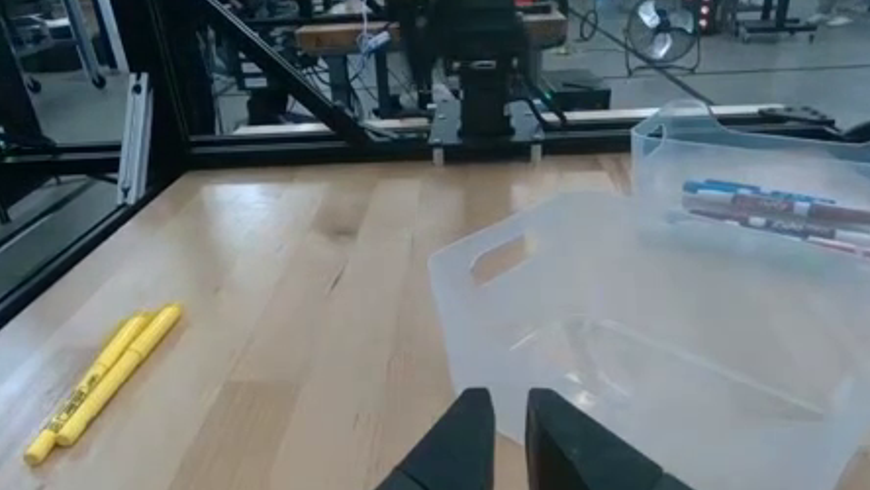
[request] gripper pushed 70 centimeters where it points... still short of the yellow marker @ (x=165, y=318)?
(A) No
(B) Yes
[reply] (A)
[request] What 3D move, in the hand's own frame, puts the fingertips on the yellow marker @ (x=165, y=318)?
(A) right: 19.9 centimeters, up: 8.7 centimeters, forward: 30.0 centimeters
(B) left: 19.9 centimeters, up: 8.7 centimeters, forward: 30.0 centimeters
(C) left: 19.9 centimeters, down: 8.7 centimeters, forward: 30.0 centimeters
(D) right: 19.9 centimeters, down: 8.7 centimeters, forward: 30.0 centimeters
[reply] (C)
